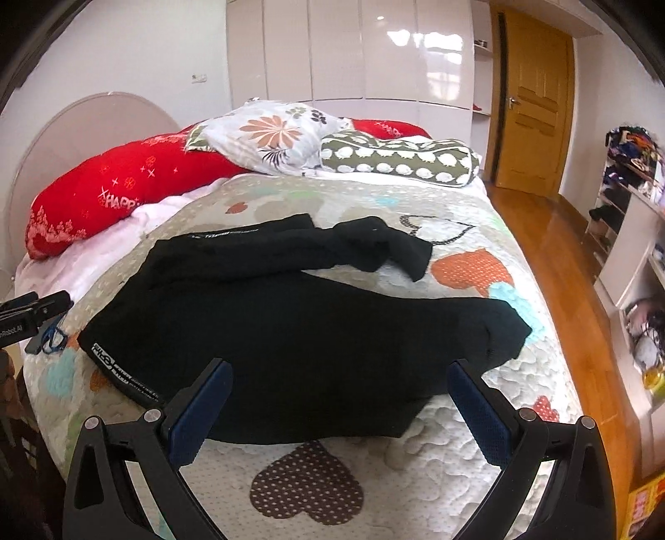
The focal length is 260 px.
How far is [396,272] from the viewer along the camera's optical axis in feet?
0.932

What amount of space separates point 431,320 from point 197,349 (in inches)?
8.46

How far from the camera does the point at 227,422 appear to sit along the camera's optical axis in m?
0.161

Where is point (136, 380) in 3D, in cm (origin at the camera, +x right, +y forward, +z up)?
(-18.3, 16.5, -8.5)

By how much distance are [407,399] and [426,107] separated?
6.877 feet

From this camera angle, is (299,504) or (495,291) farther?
(495,291)

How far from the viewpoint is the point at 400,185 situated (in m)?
0.511

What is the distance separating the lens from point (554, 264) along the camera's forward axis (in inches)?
46.42

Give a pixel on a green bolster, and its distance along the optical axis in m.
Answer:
(399,162), 0.558 m

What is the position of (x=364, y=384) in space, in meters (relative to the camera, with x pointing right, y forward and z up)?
(0.019, 0.183, -0.074)

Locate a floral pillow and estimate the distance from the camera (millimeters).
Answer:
(270, 137), 611 millimeters

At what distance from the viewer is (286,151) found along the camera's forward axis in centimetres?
62.8

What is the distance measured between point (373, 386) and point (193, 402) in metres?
0.139

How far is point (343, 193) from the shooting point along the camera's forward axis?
475mm

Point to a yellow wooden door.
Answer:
[532, 104]

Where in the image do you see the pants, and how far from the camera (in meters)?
[299,332], 0.221 meters

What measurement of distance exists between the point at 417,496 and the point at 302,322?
0.573 ft

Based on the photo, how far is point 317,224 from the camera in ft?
1.279

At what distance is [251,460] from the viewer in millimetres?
145

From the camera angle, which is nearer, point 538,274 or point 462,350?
point 462,350

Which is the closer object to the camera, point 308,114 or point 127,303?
point 127,303
